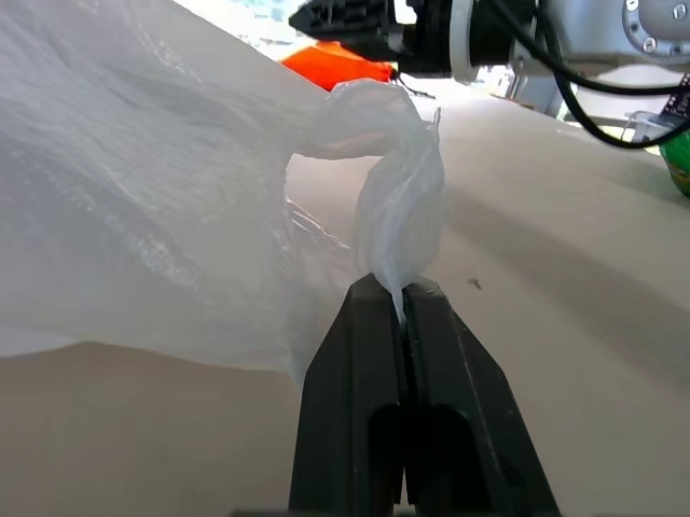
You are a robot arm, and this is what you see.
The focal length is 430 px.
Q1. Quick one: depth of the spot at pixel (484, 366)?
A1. Around 2.7 inches

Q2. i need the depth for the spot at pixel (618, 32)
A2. Around 8.4 inches

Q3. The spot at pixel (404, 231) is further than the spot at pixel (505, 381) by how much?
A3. Around 0.9 inches

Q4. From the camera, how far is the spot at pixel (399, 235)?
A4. Around 3.4 inches

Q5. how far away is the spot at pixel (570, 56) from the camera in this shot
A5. Around 9.0 inches

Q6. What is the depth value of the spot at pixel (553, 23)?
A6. Around 8.9 inches

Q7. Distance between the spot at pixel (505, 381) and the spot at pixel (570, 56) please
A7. Around 9.0 inches

